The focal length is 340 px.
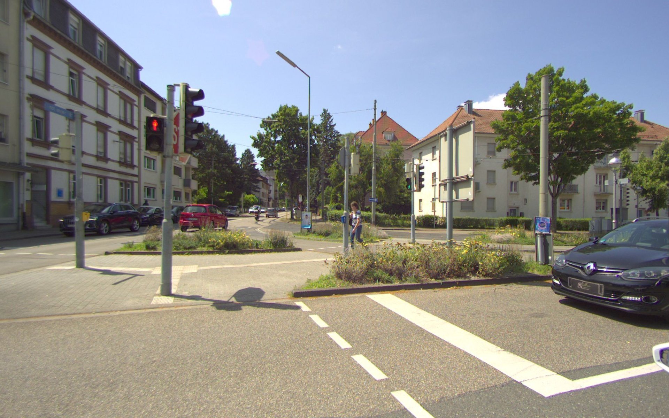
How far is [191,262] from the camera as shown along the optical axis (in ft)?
27.2

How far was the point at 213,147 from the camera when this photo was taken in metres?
52.6

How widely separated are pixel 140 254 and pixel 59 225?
52.1ft

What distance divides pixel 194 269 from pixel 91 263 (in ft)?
8.01

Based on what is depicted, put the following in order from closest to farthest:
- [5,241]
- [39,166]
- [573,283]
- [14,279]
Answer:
1. [573,283]
2. [14,279]
3. [5,241]
4. [39,166]

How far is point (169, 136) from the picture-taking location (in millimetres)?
5772

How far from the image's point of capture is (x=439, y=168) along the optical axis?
9.12 metres

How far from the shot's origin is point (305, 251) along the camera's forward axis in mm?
10731

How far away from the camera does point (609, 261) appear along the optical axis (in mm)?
4984

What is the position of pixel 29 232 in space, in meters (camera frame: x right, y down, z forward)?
(-14.77, 0.95, 16.49)

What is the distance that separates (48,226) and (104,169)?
7.86m

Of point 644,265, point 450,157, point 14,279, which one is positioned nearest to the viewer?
point 644,265

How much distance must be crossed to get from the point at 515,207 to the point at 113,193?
132 ft

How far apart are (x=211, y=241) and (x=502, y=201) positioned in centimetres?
3557

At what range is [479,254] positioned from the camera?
7.87m

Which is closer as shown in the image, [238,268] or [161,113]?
[161,113]

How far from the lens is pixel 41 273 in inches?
257

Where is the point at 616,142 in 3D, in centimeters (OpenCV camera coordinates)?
(1954, -464, 2397)

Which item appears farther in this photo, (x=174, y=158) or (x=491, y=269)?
(x=491, y=269)

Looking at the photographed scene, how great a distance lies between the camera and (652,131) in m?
42.5

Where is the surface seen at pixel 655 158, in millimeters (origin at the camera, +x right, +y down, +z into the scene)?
(25594, -4114, 27536)

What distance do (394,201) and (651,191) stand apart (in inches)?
1080
